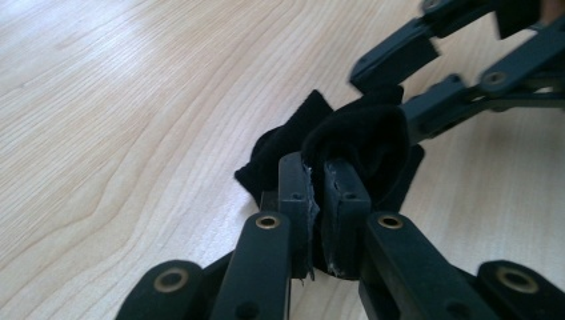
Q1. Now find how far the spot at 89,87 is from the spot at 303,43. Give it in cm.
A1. I'd say 15 cm.

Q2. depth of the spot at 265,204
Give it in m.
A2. It's roughly 0.09 m from the lens.

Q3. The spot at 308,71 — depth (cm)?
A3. About 20 cm from the camera.

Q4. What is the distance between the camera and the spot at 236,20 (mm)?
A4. That's 224 mm.

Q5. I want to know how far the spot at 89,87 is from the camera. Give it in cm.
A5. The spot at 89,87 sits about 18 cm away.

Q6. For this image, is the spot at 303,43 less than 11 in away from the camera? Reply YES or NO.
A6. YES

